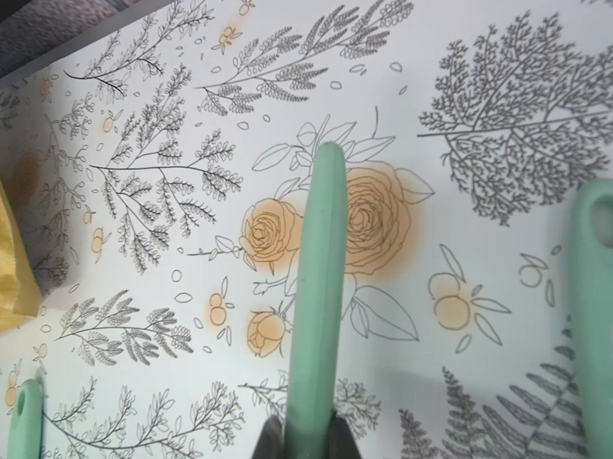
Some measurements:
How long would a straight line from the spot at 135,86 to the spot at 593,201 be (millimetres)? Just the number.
224
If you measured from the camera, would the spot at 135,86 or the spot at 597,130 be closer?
spot at 597,130
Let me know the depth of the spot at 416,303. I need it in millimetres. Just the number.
123
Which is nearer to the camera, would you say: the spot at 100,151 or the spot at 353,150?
spot at 353,150
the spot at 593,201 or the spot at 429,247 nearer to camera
spot at 593,201
